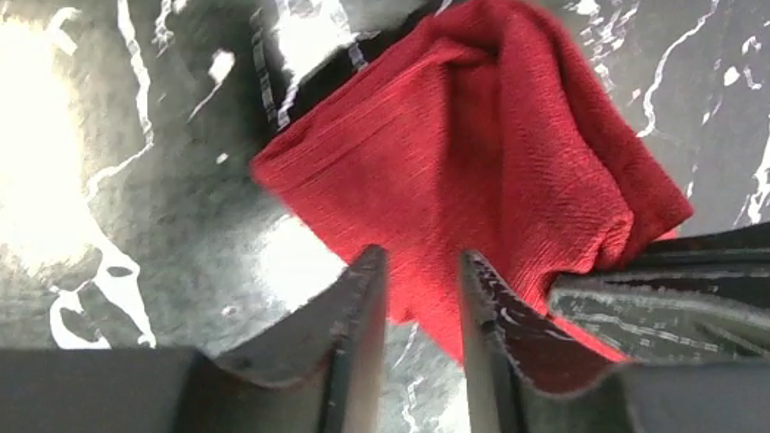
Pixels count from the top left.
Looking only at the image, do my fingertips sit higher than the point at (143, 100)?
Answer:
No.
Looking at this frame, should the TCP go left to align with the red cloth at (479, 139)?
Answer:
No.
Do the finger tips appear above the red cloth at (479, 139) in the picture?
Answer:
No.
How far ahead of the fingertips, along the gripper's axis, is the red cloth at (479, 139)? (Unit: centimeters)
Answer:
Around 3.0cm forward.
